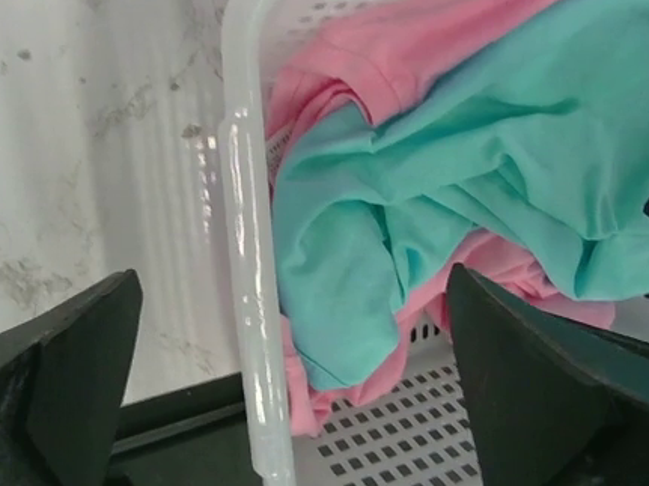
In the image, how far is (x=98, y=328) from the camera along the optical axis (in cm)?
11.8

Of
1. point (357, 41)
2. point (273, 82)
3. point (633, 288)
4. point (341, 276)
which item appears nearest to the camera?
point (357, 41)

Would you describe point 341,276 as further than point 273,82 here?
No

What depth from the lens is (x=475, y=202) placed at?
32.5cm

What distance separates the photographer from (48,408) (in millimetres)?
95

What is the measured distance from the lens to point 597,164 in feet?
1.169

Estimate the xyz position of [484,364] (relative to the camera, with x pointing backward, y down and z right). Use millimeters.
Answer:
(-125, 25, 33)

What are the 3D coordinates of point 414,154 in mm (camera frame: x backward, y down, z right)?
(-300, -45, 46)

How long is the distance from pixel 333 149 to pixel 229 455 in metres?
0.187

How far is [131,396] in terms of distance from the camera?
31.4cm

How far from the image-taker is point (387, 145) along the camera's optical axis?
0.298 meters

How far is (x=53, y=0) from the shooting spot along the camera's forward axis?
264mm

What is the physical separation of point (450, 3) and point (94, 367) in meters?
0.212

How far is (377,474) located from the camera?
0.308 meters

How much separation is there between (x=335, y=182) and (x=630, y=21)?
0.538 ft

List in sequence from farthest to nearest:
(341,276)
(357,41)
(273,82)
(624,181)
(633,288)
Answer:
1. (633,288)
2. (624,181)
3. (273,82)
4. (341,276)
5. (357,41)

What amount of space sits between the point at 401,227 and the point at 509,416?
7.99 inches

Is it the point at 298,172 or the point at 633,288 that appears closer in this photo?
the point at 298,172

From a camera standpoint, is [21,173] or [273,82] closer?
[21,173]

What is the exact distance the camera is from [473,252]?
0.348 meters

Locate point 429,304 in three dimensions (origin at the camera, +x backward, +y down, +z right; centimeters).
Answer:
(-37.7, 3.8, 6.6)

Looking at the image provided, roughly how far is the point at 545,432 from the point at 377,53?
0.217m
